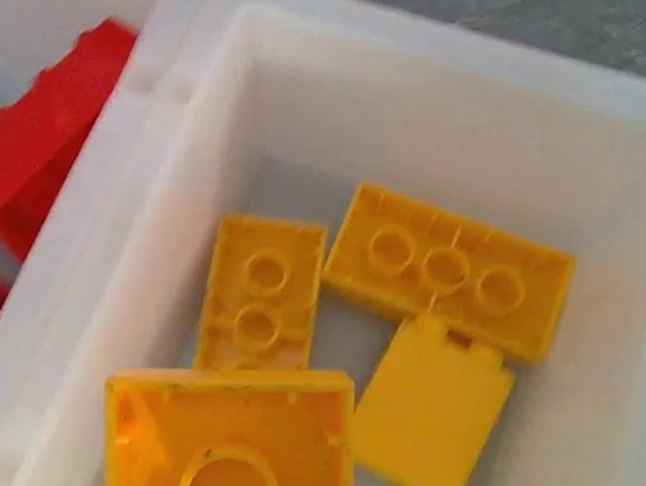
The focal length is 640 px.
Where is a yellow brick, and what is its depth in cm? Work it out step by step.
Pixel: (263, 288)
Edge pixels: (207, 288), (315, 304)
Size in pixels = sqrt((315 - 207)**2 + (304 - 288)**2) = 109 px
Physical size ~ 3.1 cm
Distance = focal length * physical size / size in pixels = 640 * 3.1 / 109 = 18.2 cm
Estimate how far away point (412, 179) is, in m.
0.193
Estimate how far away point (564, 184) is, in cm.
16.2
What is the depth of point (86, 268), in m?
0.136
